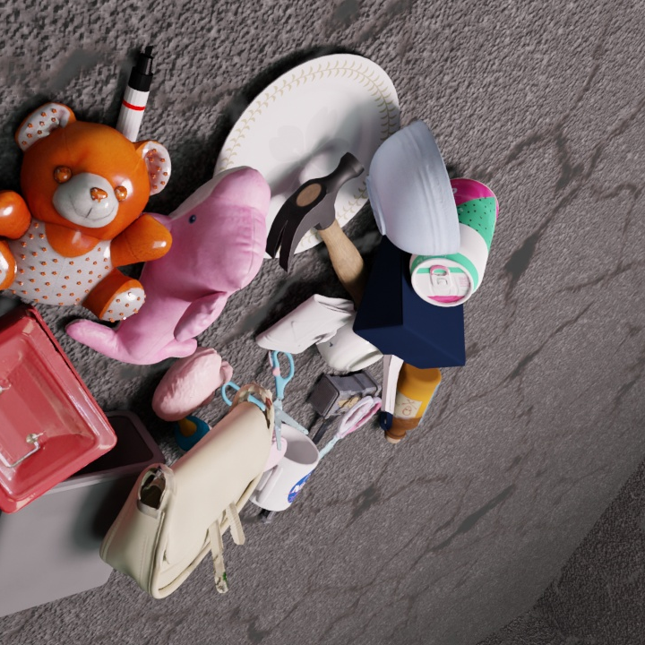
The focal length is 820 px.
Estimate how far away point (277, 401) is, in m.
1.062
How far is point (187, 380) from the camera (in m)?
0.962
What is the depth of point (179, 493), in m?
0.873
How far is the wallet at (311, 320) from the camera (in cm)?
102.8
